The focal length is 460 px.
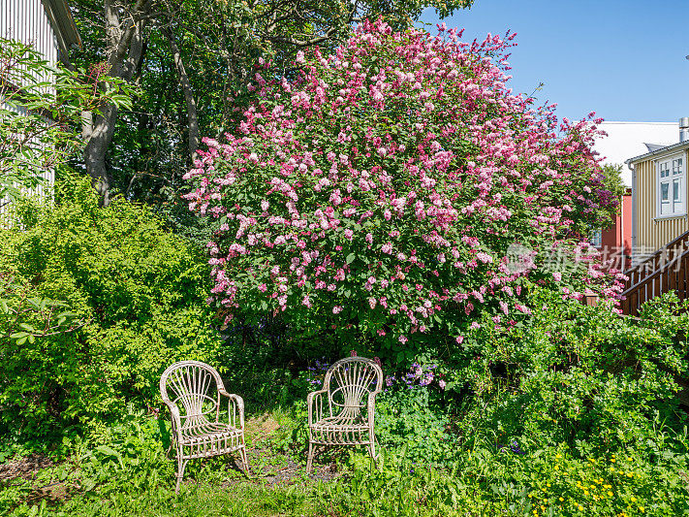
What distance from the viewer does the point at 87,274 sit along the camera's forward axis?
4.49 m

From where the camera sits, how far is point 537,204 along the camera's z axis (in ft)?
18.5

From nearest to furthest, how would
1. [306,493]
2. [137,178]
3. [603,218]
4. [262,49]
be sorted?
[306,493], [262,49], [603,218], [137,178]

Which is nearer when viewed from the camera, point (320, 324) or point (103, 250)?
point (103, 250)

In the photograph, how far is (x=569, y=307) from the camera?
444cm

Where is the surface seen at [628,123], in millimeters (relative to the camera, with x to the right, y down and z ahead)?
(14591, -6930, 24147)

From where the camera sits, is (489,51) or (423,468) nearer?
(423,468)

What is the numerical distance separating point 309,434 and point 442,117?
3731 millimetres

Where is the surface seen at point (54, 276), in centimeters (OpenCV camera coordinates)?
(-272, 17, 427)

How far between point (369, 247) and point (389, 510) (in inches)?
89.3

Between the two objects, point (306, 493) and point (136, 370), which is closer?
point (306, 493)

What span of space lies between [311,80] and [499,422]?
4418mm

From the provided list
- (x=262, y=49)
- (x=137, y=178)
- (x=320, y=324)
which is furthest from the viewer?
(x=137, y=178)

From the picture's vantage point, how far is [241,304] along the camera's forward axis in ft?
16.7

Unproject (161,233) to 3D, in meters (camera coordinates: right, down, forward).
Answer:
(-2.31, -0.32, 5.76)

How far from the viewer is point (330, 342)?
685 centimetres

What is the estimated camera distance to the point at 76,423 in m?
4.67

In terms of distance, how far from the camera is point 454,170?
17.5ft

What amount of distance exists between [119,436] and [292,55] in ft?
23.9

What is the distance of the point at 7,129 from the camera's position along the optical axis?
2.84m

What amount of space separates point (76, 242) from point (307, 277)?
2.26 m

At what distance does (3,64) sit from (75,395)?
2913 millimetres

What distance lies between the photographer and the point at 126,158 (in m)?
12.9
